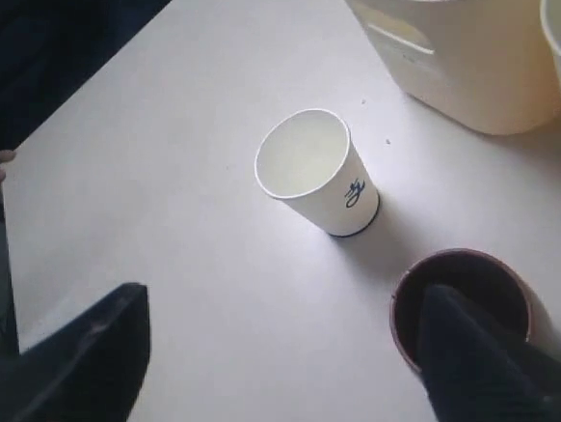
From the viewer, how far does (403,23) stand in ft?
0.993

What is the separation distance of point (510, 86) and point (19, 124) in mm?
812

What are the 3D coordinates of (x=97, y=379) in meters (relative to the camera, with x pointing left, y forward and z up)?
(0.034, 0.092, -0.031)

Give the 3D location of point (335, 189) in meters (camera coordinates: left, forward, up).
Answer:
(-0.036, 0.309, 0.014)

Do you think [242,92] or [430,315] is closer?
[430,315]

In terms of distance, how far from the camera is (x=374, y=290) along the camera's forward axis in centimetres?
34.0

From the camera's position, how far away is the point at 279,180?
350mm

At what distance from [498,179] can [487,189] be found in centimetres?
1.1

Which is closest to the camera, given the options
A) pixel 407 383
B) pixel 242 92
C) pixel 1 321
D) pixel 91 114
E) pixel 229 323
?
pixel 407 383

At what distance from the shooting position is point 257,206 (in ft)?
1.440

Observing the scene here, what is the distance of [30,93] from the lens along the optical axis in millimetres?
832

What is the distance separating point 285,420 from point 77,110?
1.938 feet

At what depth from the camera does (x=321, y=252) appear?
37.8cm

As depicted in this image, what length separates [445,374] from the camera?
0.105 meters

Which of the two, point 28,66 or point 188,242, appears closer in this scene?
point 188,242

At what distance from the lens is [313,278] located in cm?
37.1

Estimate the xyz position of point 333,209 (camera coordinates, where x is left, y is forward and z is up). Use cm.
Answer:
(-3.7, 32.7, 0.1)

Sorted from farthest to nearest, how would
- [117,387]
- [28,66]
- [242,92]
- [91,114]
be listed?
[28,66]
[91,114]
[242,92]
[117,387]

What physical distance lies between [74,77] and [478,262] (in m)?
0.799

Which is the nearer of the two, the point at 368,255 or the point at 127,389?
the point at 127,389

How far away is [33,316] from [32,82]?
0.475 m

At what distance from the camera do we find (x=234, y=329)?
0.387 m

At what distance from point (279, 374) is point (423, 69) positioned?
0.238 m
